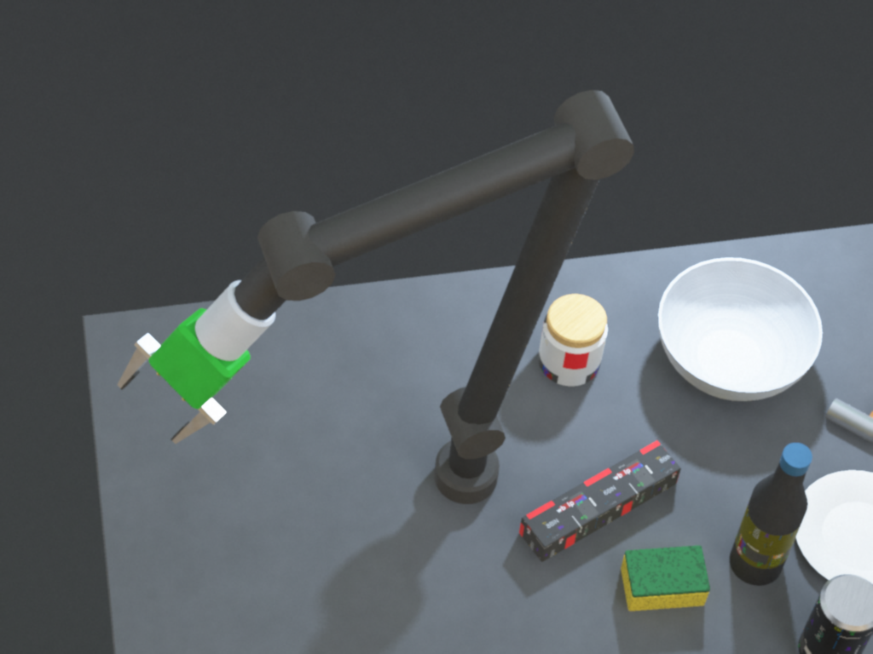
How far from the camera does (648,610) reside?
2112mm

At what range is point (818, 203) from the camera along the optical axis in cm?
359.5

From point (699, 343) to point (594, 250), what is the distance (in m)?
1.201

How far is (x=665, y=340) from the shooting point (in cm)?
223.2

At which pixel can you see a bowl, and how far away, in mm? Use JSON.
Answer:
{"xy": [739, 329], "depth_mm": 2330}

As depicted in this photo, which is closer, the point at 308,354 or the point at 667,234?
the point at 308,354

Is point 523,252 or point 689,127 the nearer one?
point 523,252

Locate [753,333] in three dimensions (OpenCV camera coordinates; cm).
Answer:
(38.3, 0.8, 232.6)

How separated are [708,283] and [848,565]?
0.385m

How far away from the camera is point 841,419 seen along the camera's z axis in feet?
7.364

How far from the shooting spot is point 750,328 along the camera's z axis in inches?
91.71

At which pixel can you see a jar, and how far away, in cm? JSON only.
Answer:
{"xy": [573, 340], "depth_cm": 220.0}

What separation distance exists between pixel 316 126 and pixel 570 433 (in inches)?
60.66

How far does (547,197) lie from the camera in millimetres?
1805

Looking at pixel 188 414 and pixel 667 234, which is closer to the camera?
pixel 188 414

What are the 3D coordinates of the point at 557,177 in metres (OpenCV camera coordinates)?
(0.112, -0.138, 1.782)

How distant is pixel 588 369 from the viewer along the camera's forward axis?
2249 millimetres

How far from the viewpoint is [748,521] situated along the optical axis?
81.07 inches

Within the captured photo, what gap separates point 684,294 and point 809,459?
15.63 inches
